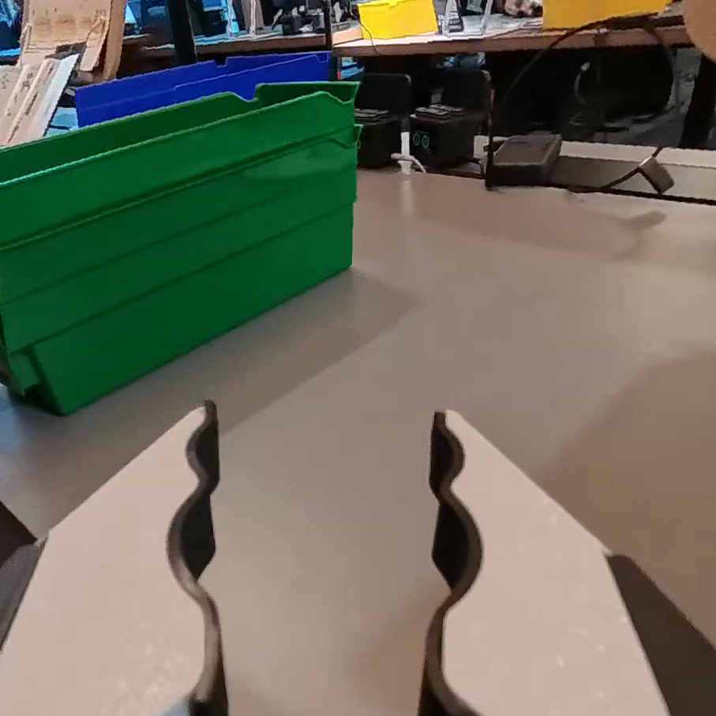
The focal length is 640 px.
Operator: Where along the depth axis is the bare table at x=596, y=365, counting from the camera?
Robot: Approx. 370 millimeters.
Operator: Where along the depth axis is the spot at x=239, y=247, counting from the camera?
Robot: Approx. 429 millimeters.
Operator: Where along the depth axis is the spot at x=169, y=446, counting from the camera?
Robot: Approx. 112 millimeters.
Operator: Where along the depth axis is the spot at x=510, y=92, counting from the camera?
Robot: Approx. 2204 millimeters.
